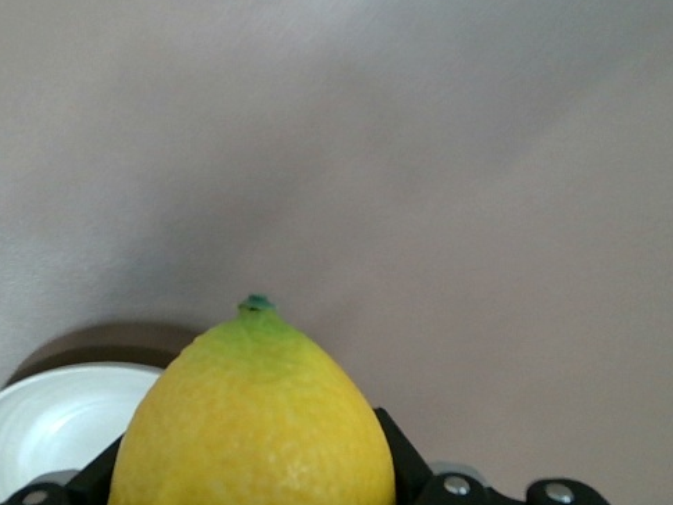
Camera-to-lemon near (250, 447) range?
Around 11.2 cm
Say the depth of pixel (670, 386).
Around 31.5 cm
What depth does the camera see pixel (317, 74) at?
Around 23.8 cm
How much distance lies between the lemon near (250, 447) and pixel (670, 386), point to point?
Around 29.1 cm
what is distance between pixel (312, 502) and pixel (541, 389)
Around 23.5 cm
For this image, determine the depth of pixel (312, 502).
Around 10.9 cm
